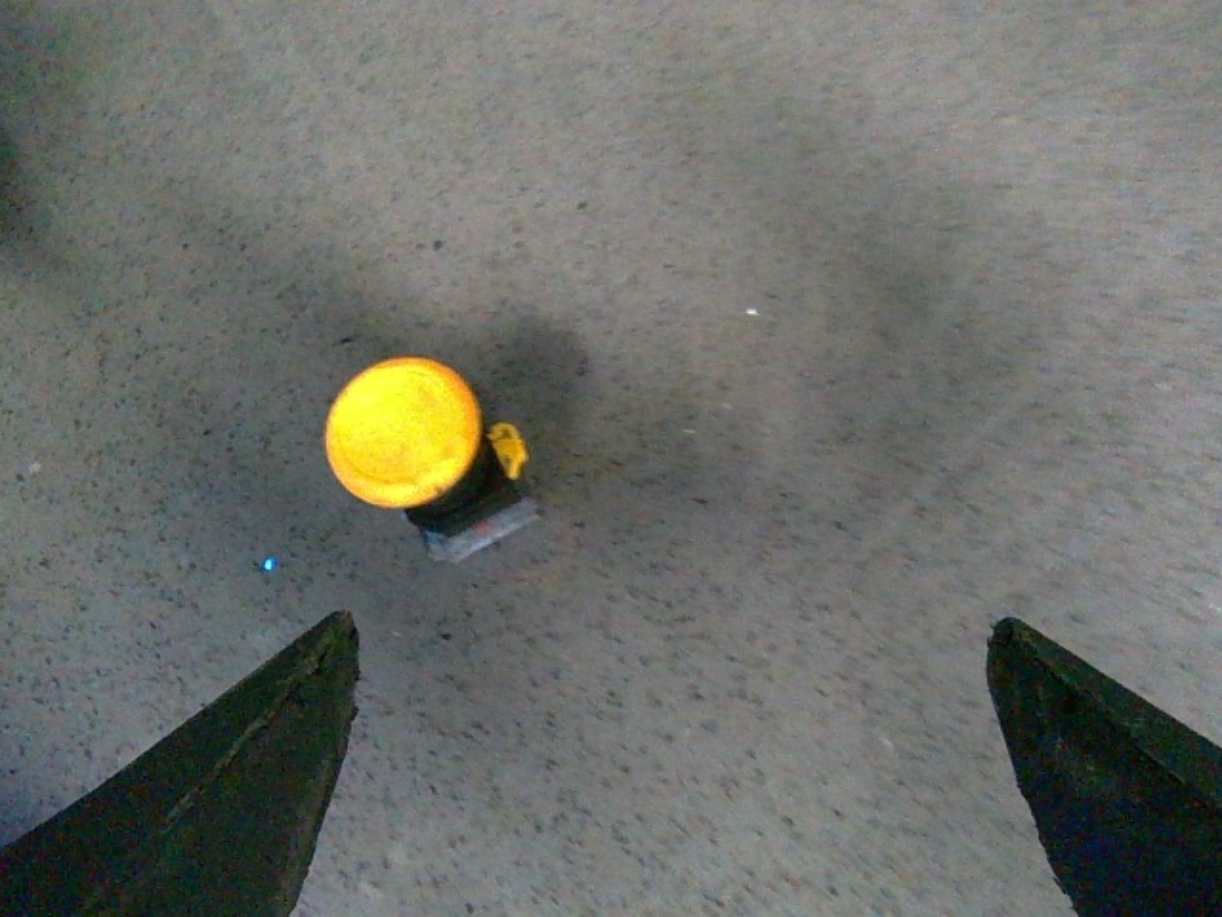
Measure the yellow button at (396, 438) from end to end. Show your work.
Actual span ≈ 3.8 cm
Opposite edges: (347, 489), (459, 376)
Span in the image = √((459 - 347)² + (489 - 376)²) = 159 px
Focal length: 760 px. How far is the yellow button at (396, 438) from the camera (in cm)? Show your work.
Distance = focal length × actual span / span in the image = 760 × 3.8 / 159 = 18.2 cm
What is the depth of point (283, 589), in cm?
24.9
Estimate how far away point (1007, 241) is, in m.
0.262
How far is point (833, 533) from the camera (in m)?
0.235
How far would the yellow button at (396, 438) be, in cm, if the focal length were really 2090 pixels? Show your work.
Distance = focal length × actual span / span in the image = 2090 × 3.8 / 159 = 49.9 cm
